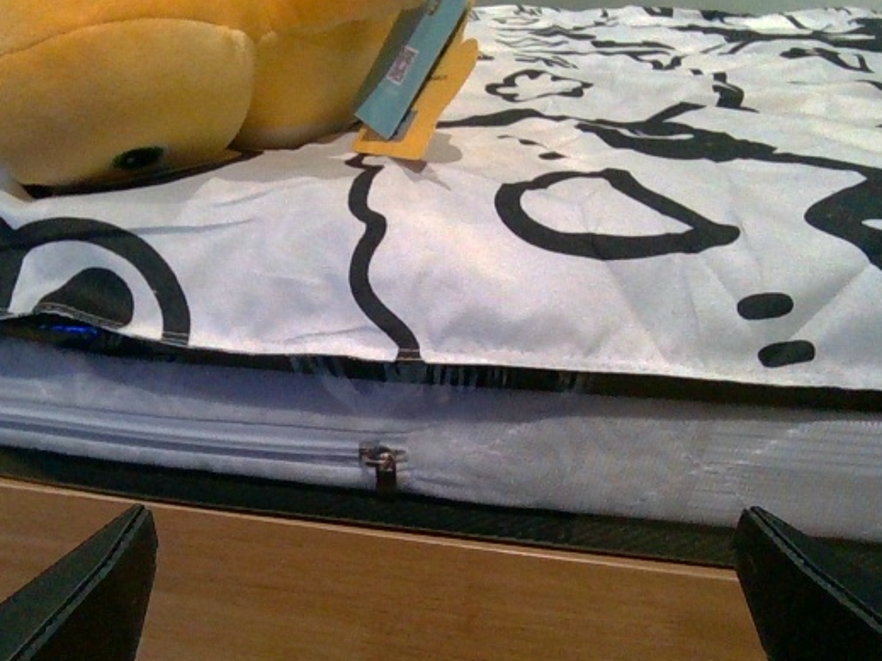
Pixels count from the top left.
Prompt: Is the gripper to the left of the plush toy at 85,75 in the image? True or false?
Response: false

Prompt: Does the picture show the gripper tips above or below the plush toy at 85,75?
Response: below

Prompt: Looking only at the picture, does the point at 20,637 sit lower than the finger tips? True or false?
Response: true

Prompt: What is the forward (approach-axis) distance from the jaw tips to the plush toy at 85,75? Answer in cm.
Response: 15.8

